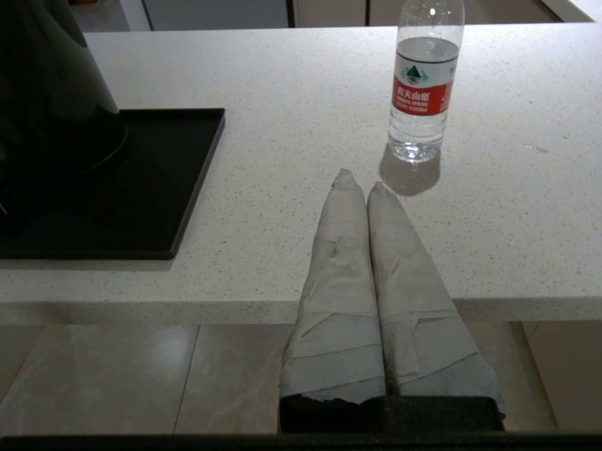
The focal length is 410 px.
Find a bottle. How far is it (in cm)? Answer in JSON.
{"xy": [426, 81], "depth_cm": 39.0}
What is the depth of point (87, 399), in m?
1.10
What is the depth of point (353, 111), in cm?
53.7
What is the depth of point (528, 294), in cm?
33.8
